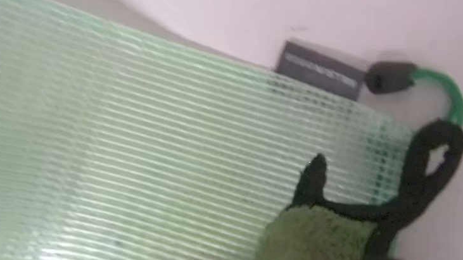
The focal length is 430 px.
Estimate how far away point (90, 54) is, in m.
0.172
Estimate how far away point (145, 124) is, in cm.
16.7
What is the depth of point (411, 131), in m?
0.166
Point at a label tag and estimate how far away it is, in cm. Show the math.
Pixel: (308, 66)
Edge pixels: (281, 55), (361, 87)
Size in the image = √((361 − 281)² + (87 − 55)²) = 86 px
Physical size ≈ 3.4 cm
Depth = focal length × physical size ÷ size in the image = 430 × 3.4 ÷ 86 = 17.0 cm
